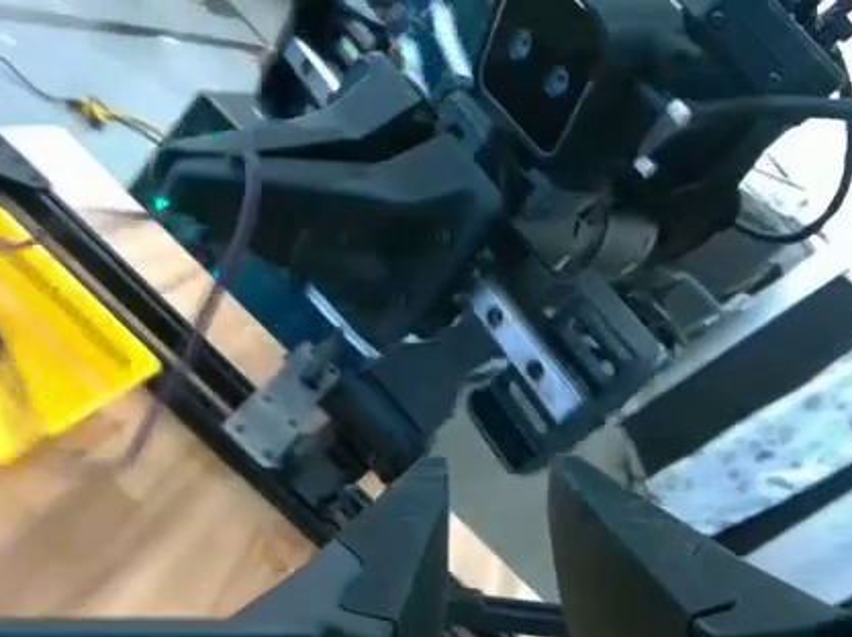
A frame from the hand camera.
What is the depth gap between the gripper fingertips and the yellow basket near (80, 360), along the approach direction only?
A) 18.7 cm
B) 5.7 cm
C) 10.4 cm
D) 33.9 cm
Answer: D
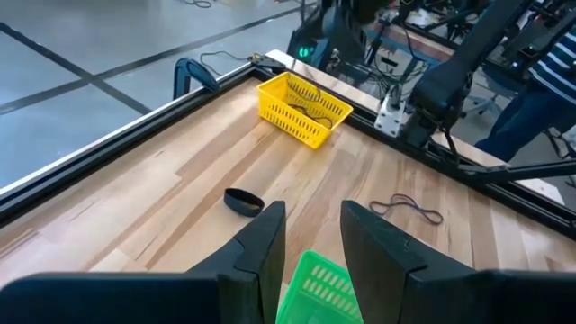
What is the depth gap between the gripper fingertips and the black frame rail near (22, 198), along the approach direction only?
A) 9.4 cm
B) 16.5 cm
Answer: B
